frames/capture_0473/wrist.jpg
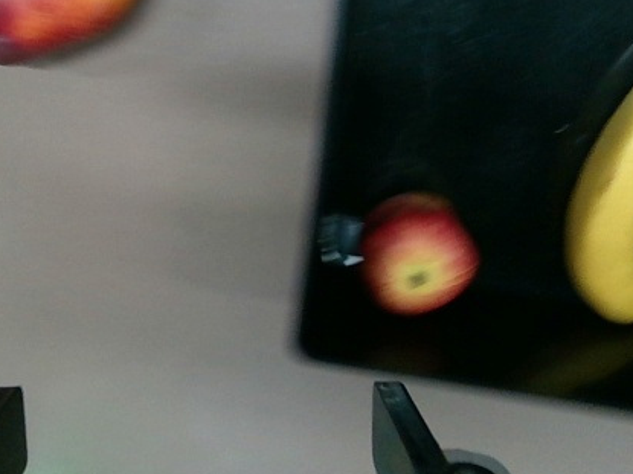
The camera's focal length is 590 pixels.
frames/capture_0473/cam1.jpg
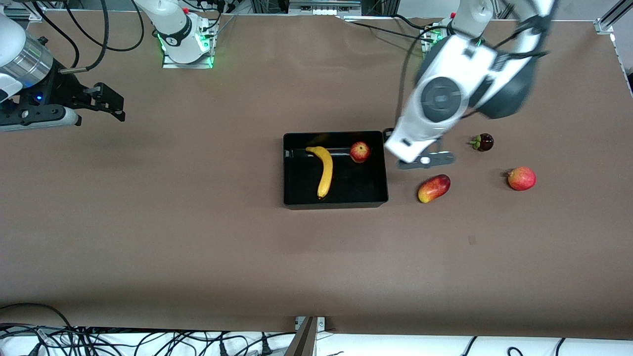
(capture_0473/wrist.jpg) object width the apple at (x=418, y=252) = 6.5 cm
